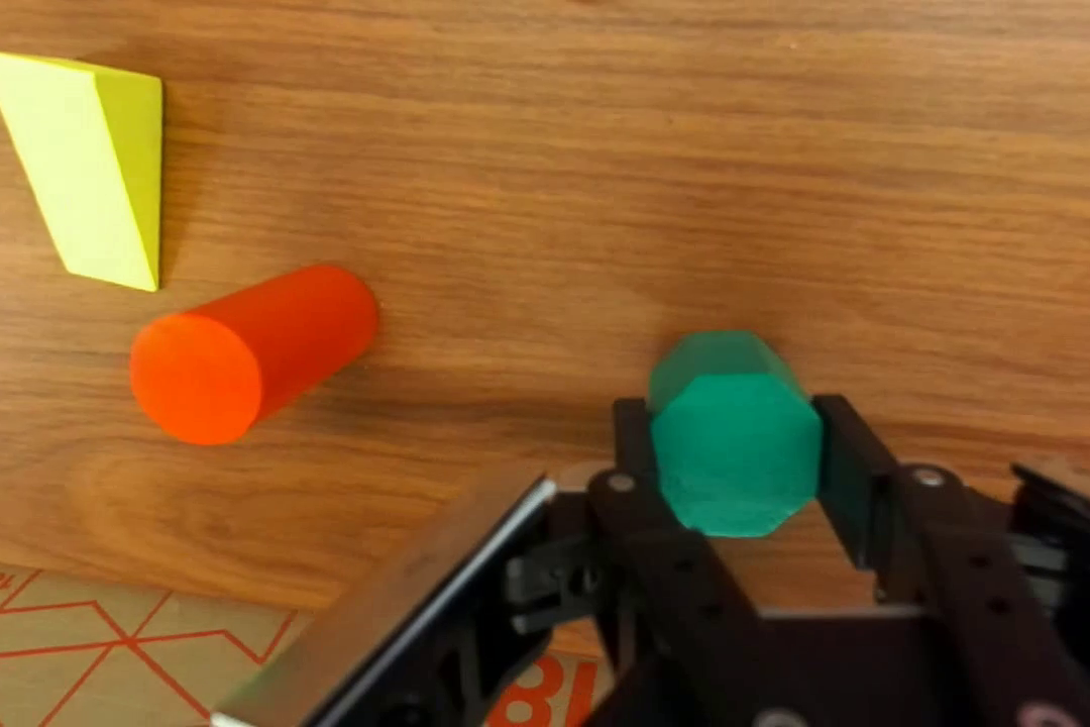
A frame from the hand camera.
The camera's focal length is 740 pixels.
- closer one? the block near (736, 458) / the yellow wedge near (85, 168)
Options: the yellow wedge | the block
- the block
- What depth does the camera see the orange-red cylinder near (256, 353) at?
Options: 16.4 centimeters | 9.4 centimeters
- 16.4 centimeters
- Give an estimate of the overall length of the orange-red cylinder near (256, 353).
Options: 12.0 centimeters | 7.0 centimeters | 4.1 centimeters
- 7.0 centimeters
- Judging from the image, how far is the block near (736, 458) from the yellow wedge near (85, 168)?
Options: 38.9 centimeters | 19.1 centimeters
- 19.1 centimeters
